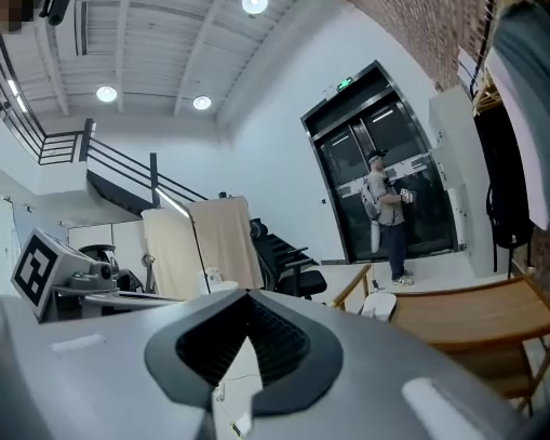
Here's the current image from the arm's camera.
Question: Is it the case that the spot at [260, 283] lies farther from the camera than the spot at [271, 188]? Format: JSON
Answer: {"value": false}

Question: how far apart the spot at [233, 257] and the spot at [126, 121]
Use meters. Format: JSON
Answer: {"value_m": 5.12}

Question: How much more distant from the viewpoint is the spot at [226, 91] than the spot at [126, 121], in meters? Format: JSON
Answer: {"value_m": 1.21}

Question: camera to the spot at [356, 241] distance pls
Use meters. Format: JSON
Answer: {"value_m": 3.11}

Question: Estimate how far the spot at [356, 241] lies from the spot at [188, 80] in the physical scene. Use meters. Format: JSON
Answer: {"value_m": 5.96}

